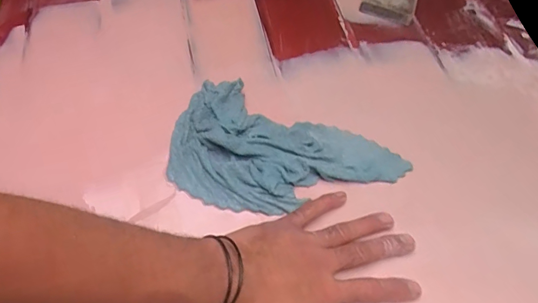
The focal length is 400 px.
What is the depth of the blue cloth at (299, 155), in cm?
42.3
